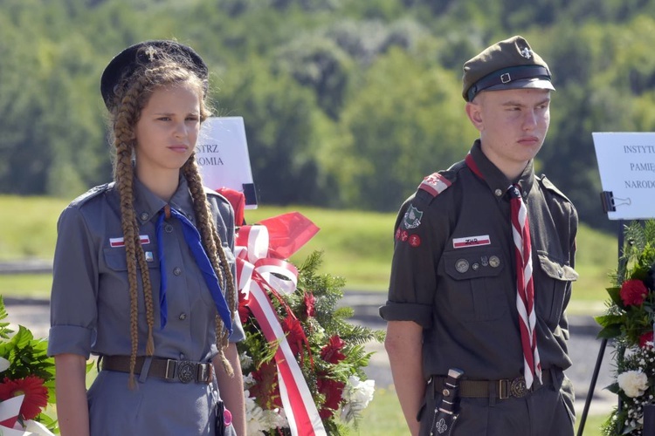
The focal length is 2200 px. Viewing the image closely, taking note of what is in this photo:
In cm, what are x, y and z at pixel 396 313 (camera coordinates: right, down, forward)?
(22, 31, 709)

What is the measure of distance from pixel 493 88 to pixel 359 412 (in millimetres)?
2392

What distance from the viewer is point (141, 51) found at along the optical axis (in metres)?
6.55

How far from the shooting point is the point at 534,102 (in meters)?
7.20

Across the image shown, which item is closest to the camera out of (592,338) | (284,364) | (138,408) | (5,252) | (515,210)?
(138,408)

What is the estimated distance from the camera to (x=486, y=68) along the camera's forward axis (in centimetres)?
730

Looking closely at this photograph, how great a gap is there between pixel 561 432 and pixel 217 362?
1.25 metres

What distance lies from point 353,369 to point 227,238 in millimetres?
2342

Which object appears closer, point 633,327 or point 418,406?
point 418,406

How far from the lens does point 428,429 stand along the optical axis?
710 centimetres

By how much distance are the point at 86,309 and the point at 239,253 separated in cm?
292

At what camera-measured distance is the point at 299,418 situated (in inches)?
335

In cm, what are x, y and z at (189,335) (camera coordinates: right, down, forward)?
(-39, 33, 625)

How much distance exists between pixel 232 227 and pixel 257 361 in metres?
1.92

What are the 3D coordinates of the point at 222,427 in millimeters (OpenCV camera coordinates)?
(-303, 605, 6336)

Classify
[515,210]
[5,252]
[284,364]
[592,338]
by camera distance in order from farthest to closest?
[5,252], [592,338], [284,364], [515,210]

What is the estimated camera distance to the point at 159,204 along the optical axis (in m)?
6.38

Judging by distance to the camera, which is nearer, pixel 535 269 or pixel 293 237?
pixel 535 269

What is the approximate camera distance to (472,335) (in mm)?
6992

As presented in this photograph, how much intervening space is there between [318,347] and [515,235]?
6.90 ft

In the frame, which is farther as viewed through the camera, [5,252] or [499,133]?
[5,252]

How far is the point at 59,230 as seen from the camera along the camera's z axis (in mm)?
6092

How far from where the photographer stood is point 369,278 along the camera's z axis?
56833 mm
